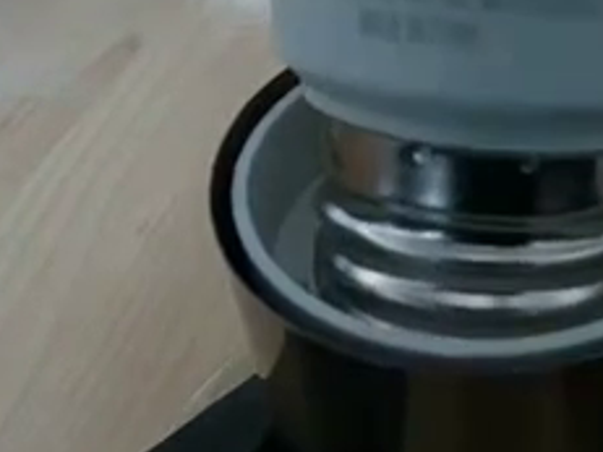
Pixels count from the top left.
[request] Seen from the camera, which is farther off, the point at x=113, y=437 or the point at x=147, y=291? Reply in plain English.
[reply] Between the point at x=147, y=291 and the point at x=113, y=437, the one that lies farther from the camera is the point at x=147, y=291.
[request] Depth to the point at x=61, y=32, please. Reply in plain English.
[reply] The range from the camera to the point at x=61, y=32 is 26.4cm.
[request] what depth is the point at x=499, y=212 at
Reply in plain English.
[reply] Relative to the camera, the point at x=499, y=212 sits at a depth of 6.3cm.
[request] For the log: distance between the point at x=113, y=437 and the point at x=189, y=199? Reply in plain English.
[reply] The Euclidean distance from the point at x=113, y=437 to the point at x=189, y=199 measures 6.1cm.
